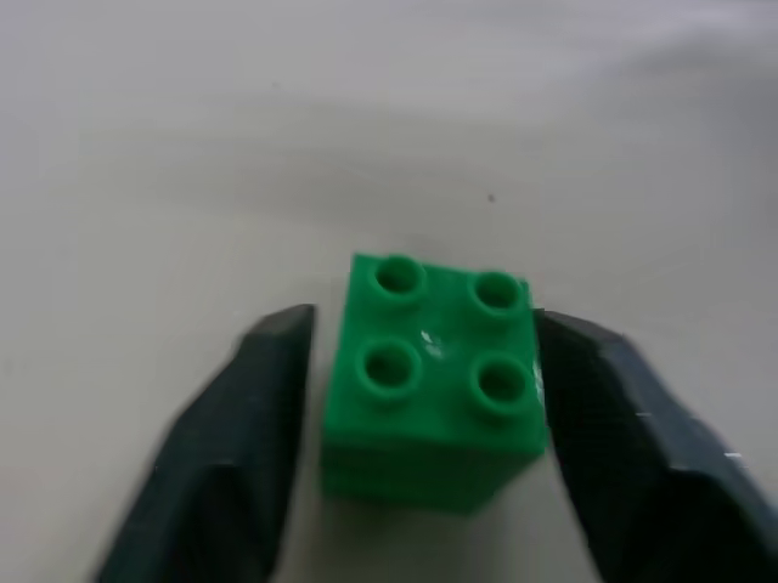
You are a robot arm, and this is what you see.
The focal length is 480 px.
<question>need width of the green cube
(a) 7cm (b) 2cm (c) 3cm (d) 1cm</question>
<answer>(c)</answer>
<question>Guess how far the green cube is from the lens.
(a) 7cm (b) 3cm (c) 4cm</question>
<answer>(a)</answer>
